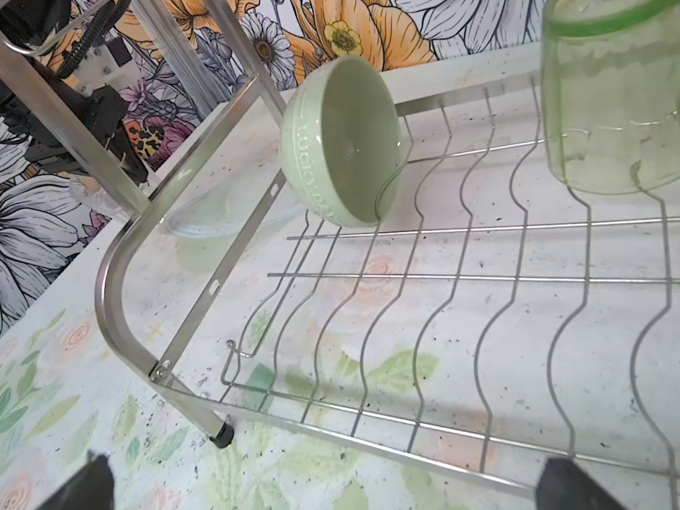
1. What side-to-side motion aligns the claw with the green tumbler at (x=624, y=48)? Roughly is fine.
right by 14 cm
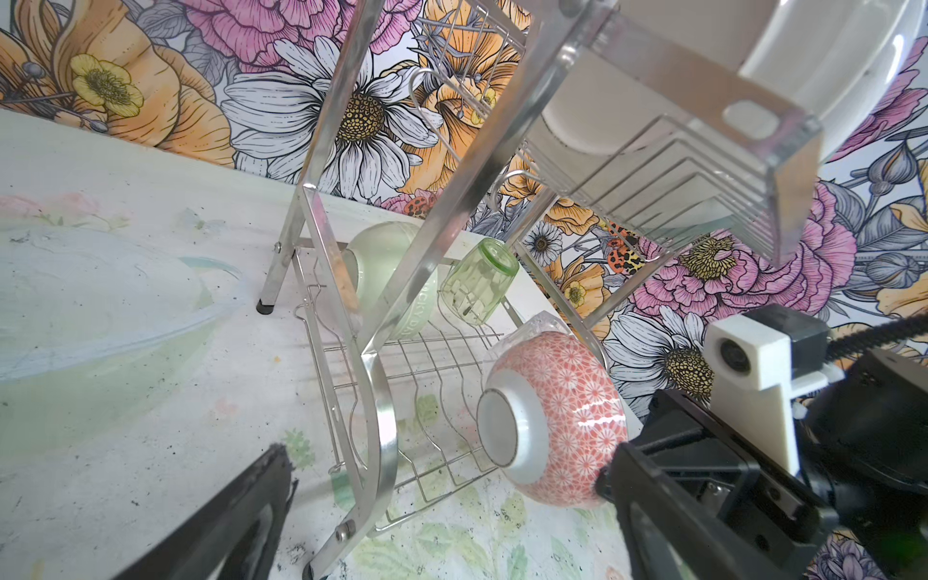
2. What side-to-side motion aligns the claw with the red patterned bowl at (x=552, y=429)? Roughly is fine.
right by 6 cm
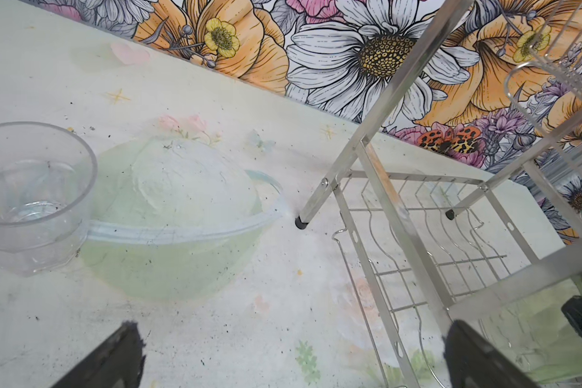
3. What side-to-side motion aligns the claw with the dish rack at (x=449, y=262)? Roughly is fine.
right by 24 cm
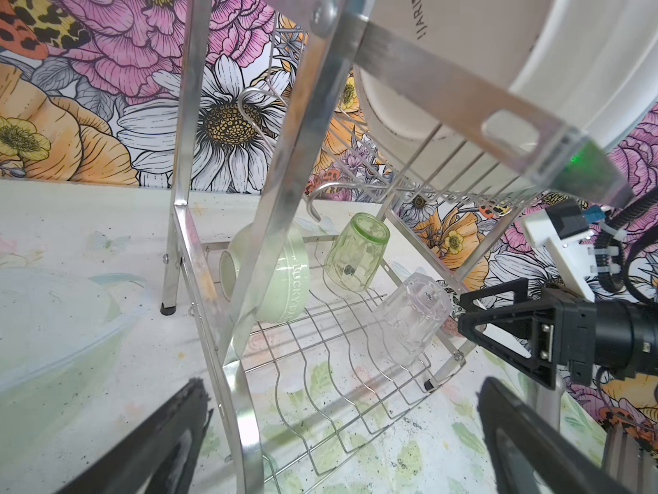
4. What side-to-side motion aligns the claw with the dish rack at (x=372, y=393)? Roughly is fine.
right by 4 cm
